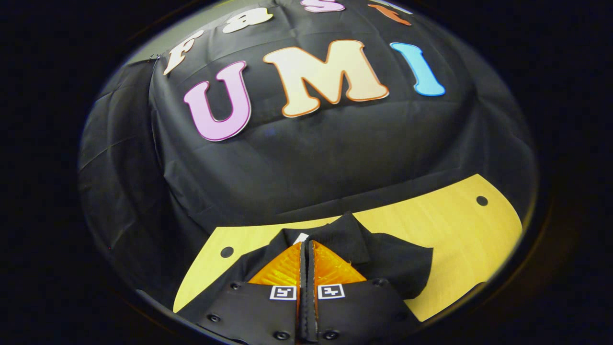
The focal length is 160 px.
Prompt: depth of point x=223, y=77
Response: 37.6 cm

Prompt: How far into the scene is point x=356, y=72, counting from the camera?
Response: 35.2 cm

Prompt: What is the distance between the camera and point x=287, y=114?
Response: 44.8 cm

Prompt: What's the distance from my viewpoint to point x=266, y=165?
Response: 54.1 cm

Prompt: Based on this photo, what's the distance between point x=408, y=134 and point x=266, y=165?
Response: 52.3 cm

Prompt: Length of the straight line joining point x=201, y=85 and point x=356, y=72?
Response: 56.2 cm

